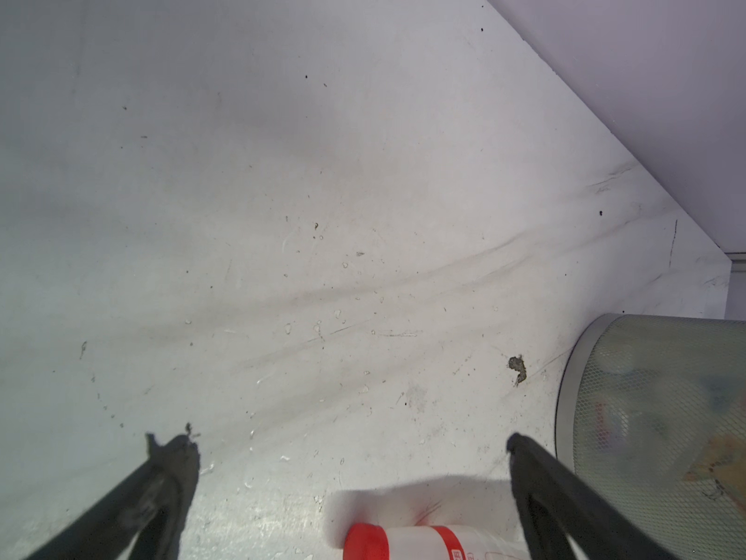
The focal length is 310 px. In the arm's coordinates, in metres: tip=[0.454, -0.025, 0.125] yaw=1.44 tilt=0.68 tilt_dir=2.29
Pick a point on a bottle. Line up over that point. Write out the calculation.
Bottle: at (455, 541)
Where the gripper would land: (274, 371)
Gap right in the picture ≈ 0.117 m
Gap up in the picture ≈ -0.119 m
Picture right, in the arm's axes = (cos(yaw), sin(yaw)) = (cos(1.44), sin(1.44)) = (0.130, 0.991)
Picture up, in the arm's axes = (-sin(yaw), cos(yaw)) = (-0.991, 0.130)
Move = gap right × picture right + gap up × picture up = 0.117 × (0.130, 0.991) + (-0.119) × (-0.991, 0.130) = (0.133, 0.100) m
New position = tip + move = (0.454, -0.025) + (0.133, 0.100) = (0.587, 0.075) m
Distance to move = √(0.133² + 0.100²) = 0.166 m
Lined up already (within 0.02 m)? 0.166 ≥ 0.02, so no
